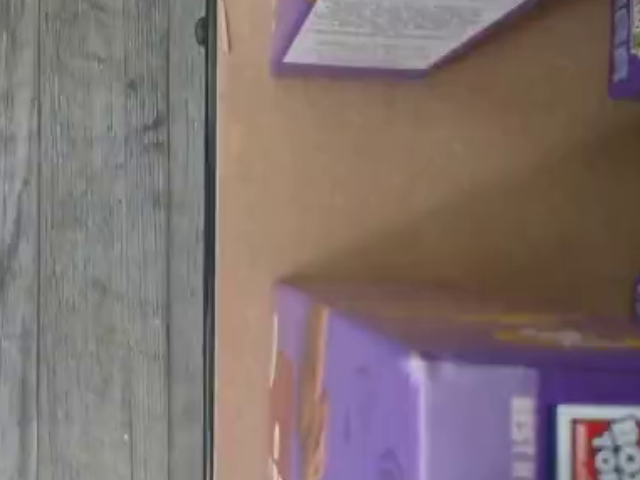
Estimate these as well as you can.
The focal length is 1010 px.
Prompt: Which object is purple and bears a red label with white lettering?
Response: A cardboard package.

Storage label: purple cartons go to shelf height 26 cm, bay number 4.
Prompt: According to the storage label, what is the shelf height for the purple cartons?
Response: The shelf height for the purple cartons is 26 cm.

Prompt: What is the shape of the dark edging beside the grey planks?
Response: A long, straight, narrow strip.

Prompt: From this vantage point, how far off is pixel (37,125), in cm? No need to be exact.
Response: 36

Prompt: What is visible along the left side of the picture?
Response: It is a grey surface with a wood-plank pattern.

